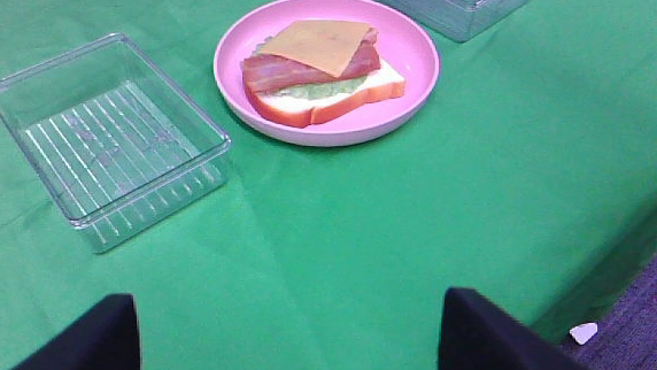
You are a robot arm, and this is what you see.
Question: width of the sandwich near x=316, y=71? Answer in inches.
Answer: 5.1

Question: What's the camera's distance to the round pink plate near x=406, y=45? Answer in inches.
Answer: 22.3

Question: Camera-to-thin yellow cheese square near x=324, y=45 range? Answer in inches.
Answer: 21.3

